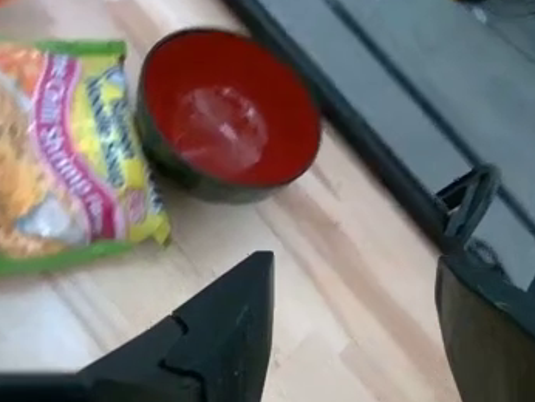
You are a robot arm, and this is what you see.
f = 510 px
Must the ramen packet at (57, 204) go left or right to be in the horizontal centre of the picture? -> right
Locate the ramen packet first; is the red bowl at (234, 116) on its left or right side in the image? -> right
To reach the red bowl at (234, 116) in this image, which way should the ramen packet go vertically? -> up
